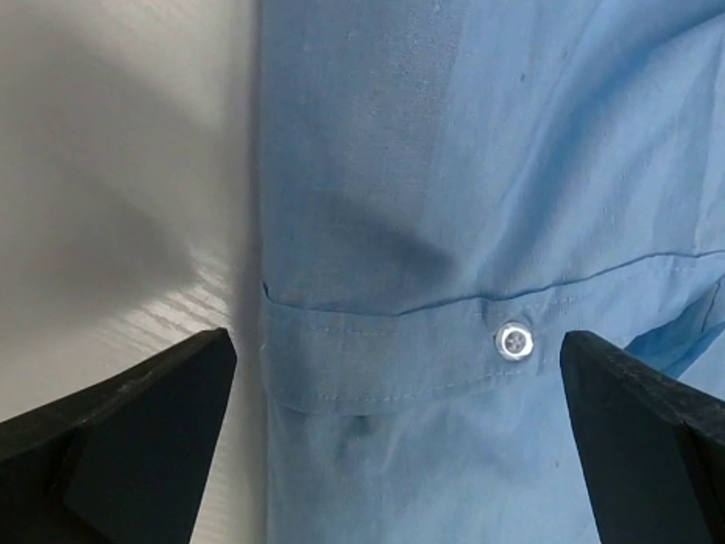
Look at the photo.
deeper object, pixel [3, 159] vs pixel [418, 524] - Pixel [418, 524]
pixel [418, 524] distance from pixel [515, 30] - 5.7 inches
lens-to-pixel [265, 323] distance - 6.2 inches
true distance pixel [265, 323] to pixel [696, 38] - 5.6 inches
